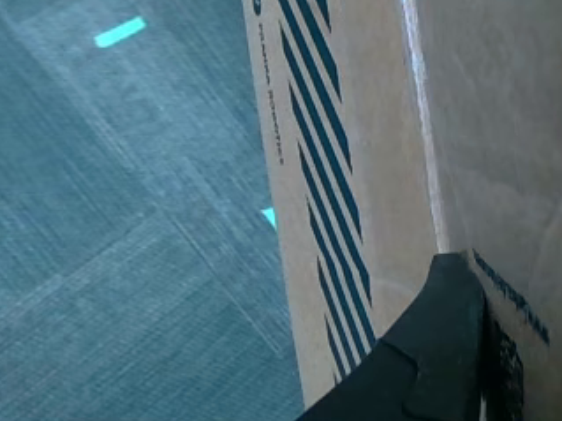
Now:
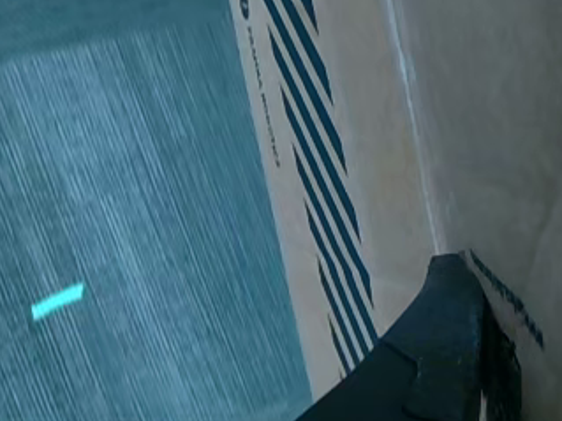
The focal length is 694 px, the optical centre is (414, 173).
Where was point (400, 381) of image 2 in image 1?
on the gripper
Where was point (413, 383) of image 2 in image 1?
on the gripper
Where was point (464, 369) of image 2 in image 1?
on the gripper
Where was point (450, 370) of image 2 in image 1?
on the gripper
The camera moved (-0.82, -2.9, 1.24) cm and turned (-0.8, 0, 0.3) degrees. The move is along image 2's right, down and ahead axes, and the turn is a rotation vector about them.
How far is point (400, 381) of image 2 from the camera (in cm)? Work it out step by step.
In image 1: it moves with the camera, so can't triangulate
Estimated depth ≈ 6.4 cm
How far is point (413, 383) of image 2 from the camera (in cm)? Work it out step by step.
In image 1: it moves with the camera, so can't triangulate
Estimated depth ≈ 6.4 cm
